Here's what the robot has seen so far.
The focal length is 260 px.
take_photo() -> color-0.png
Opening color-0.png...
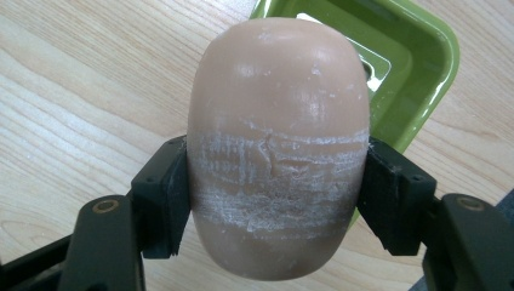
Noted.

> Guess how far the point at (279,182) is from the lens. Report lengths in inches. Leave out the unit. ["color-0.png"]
2.9
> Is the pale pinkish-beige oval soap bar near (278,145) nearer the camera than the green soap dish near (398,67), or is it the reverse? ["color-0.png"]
pale pinkish-beige oval soap bar
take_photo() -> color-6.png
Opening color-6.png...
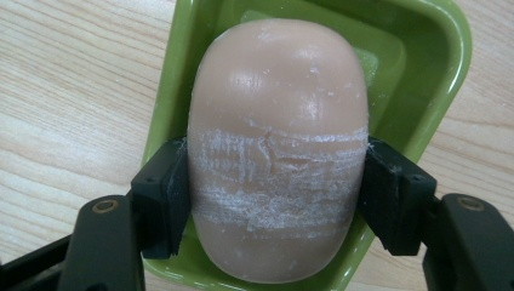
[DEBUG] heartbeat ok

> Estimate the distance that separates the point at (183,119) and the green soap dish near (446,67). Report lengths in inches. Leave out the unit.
3.4
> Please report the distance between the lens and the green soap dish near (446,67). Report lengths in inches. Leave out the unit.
3.2
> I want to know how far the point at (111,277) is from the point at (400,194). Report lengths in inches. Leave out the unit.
2.8
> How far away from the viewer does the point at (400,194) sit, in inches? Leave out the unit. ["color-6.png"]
2.8
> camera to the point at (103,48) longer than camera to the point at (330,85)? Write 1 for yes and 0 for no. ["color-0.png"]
1
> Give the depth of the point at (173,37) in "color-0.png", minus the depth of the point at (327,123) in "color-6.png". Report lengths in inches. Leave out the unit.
2.8
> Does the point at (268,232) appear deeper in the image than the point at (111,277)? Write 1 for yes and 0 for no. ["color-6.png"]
1
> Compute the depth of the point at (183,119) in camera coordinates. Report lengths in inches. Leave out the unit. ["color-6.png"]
3.5
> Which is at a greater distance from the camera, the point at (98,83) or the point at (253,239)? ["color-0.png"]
point at (98,83)
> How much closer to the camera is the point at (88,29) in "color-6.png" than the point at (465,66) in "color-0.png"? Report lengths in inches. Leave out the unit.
1.3
